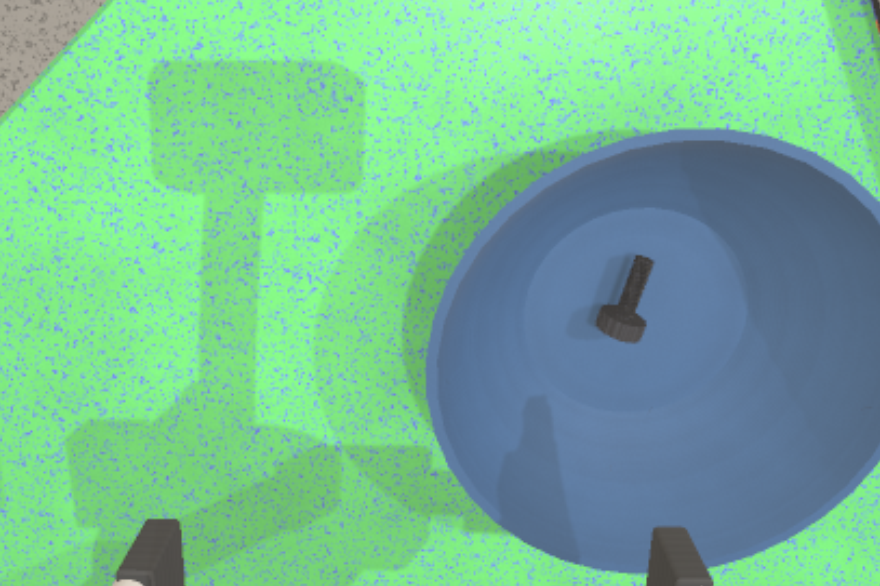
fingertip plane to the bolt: 8 centimeters.
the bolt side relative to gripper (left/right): Right.
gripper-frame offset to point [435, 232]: Right: 0 centimeters, up: 4 centimeters, forward: 9 centimeters.
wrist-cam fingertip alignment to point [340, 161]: Left: 2 centimeters, up: 7 centimeters.
